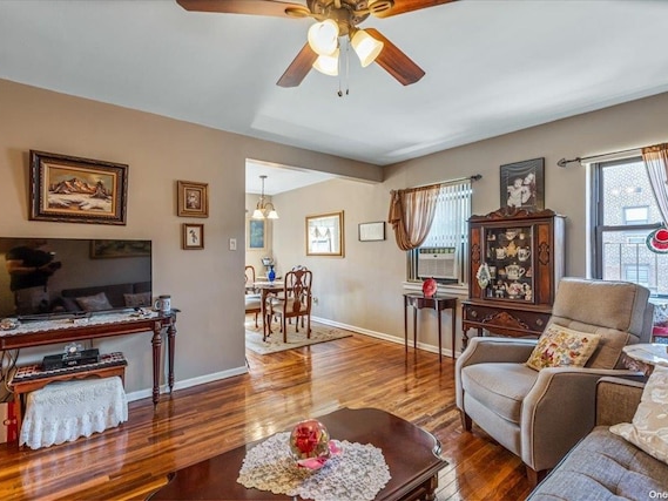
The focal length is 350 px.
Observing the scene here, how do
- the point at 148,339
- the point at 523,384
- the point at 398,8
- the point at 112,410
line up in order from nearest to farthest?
the point at 398,8 < the point at 523,384 < the point at 112,410 < the point at 148,339

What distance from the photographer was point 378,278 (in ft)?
16.7

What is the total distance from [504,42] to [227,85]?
1.87 meters

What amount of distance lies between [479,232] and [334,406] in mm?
2170

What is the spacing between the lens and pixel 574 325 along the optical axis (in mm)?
2325

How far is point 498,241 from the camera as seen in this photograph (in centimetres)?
345

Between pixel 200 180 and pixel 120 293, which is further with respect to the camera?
pixel 200 180

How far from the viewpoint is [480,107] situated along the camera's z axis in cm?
301

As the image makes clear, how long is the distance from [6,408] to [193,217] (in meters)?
1.86

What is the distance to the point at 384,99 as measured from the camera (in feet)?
9.36

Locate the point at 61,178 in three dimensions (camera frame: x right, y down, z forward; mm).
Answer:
(-2057, -541, 2689)

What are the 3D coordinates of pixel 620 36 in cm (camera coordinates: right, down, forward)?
(165, -123, 200)

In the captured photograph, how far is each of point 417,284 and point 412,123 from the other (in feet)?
6.67

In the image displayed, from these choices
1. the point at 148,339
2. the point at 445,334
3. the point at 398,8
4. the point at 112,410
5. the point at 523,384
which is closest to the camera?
the point at 398,8

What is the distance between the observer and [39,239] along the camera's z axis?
2495mm

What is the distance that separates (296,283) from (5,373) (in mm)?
3000

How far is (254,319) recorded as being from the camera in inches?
246

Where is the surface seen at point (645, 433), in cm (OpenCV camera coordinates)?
(115, 68, 128)

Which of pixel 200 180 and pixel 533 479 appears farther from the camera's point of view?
pixel 200 180

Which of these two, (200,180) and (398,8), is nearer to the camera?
(398,8)

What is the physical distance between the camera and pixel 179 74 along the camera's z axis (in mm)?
2457

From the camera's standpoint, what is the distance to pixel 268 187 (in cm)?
665

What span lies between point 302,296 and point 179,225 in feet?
7.19
